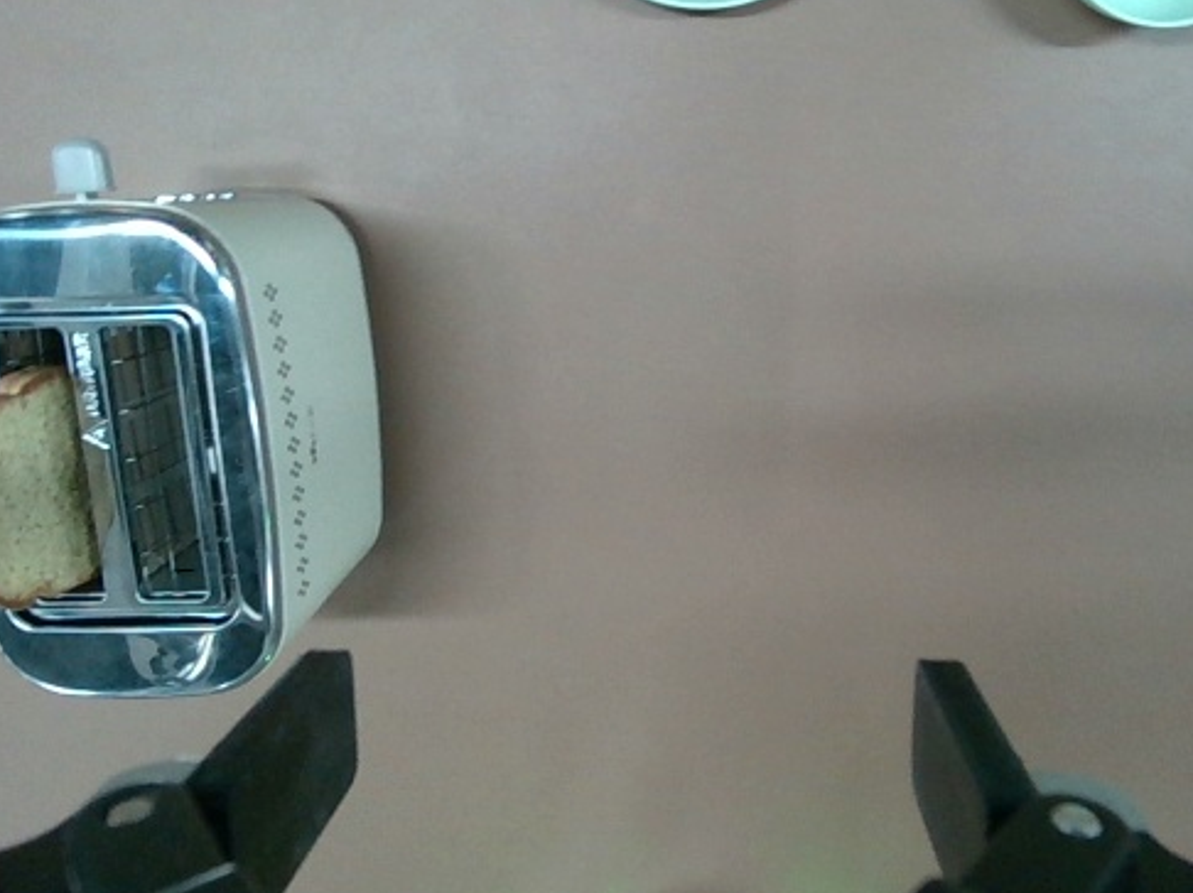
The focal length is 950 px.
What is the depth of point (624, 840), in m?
0.692
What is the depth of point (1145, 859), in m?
0.102
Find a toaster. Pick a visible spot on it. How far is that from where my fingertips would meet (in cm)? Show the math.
Where the fingertips would meet: at (635, 711), depth ≈ 16.4 cm
Toaster: at (204, 317), depth ≈ 44.1 cm
Forward = object depth − fingertip depth = 44.1 − 16.4 = 27.7 cm
Right of the fingertips ≈ -21.8 cm
Down from the fingertips ≈ -7.8 cm
Straight-line distance = √(forward² + right² + down²) = √(27.7² + (-21.8)² + (-7.8)²) = 36.1 cm
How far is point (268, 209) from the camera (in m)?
0.515
